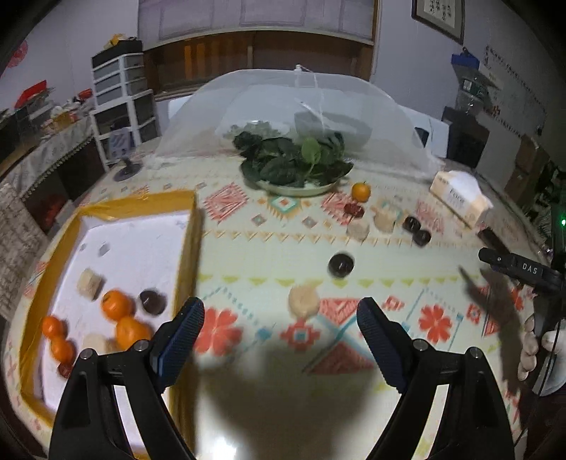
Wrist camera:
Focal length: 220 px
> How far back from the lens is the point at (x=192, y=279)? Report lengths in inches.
8.9 in.
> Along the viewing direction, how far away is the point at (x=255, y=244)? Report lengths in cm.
27.3 cm.
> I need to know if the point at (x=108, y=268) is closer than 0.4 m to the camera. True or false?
True.
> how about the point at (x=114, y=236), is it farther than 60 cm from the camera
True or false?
False.
